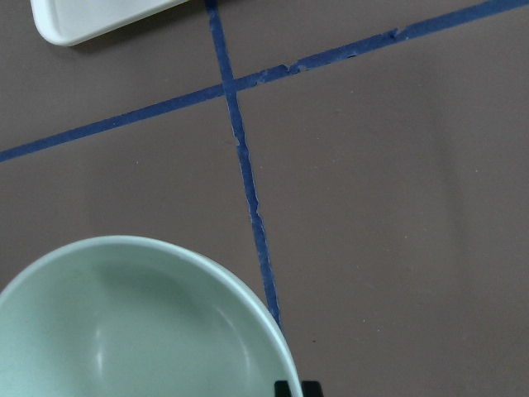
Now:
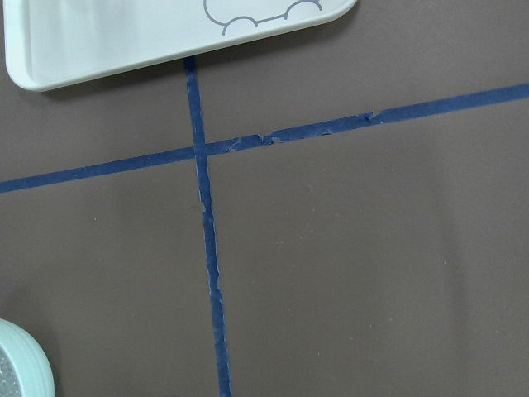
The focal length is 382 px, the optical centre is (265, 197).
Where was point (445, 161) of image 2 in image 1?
[472, 71]
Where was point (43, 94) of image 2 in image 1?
[73, 48]
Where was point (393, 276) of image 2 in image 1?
[425, 189]
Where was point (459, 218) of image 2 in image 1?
[488, 126]
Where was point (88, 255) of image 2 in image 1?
[135, 196]
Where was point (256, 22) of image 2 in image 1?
out of view
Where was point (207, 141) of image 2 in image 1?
[234, 77]
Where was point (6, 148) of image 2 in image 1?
[45, 105]
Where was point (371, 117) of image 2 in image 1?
[396, 34]
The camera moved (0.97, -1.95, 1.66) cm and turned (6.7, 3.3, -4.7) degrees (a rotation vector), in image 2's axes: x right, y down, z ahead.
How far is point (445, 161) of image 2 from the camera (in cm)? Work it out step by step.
Match in image 1: (472, 71)
Lens distortion: small
Corrected for the turn = (472, 71) rotated by (-6.7, -3.3, 4.7) degrees = (446, 137)
Shift in y = 137 - 161 = -24 px
Pixels from centre = 137 - 197 = -60 px
Depth = (focal length · move down - pixels from centre · move ahead) / shift = (382 · (-1.95) - (-60) · 1.66) / (-24) = (-744.9 - (-99.6)) / (-24) = -645.3 / (-24) = 26.9 cm
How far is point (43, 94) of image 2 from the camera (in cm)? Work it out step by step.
Match in image 1: (73, 48)
Lens distortion: small
Corrected for the turn = (73, 48) rotated by (-6.7, -3.3, 4.7) degrees = (64, 78)
Shift in x = 64 - 43 = 21 px
Pixels from centre = 64 - 265 = -201 px
Depth = (focal length · move right - pixels from centre · move ahead) / shift = (382 · 0.97 - (-201) · 1.66) / 21 = (370.54 - (-333.66)) / 21 = 704.2 / 21 = 33.5 cm
